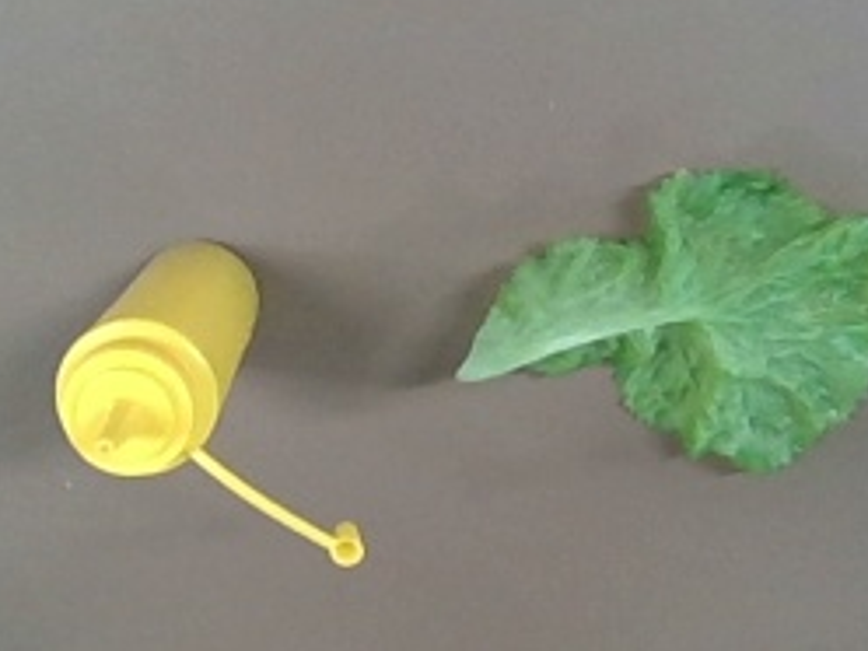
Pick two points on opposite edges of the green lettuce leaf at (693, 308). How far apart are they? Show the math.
Physical size ~ 10.7 cm
Endpoints: (652, 427), (741, 169)
Apparent size = sqrt((741 - 652)**2 + (427 - 169)**2) = 273 px
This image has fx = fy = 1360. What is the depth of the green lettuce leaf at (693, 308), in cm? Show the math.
Distance from the camera = focal length * physical size / apparent size = 1360 * 10.7 / 273 = 53.3 cm
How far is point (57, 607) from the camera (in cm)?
56.2
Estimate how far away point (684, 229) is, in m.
0.510
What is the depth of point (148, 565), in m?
0.557
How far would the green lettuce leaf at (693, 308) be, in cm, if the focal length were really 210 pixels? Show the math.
Distance from the camera = focal length * physical size / apparent size = 210 * 10.7 / 273 = 8.2 cm
